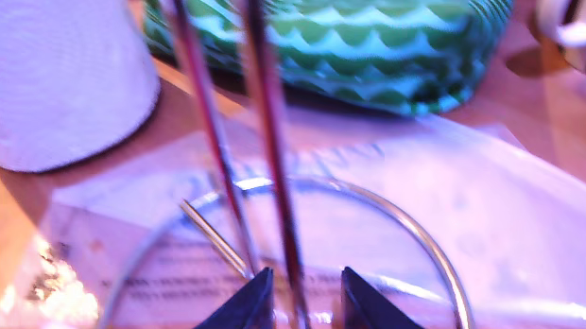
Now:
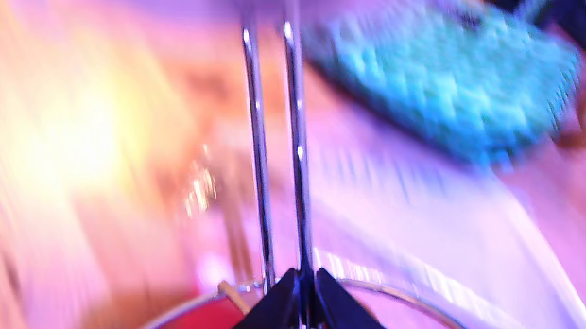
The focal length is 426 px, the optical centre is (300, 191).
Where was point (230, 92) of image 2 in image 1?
hidden
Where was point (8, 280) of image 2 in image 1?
out of view
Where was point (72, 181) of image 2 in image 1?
out of view
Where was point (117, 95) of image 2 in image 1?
out of view
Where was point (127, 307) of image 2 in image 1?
out of view
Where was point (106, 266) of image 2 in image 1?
out of view
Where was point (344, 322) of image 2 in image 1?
on the gripper
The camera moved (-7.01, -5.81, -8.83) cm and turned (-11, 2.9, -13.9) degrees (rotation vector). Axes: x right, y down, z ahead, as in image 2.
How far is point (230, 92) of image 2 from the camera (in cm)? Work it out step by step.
Same point in image 1: hidden, so can't triangulate
Depth ~ 32.4 cm
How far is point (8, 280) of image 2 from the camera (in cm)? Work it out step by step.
Same point in image 1: out of view, so can't triangulate
Depth ~ 24.0 cm
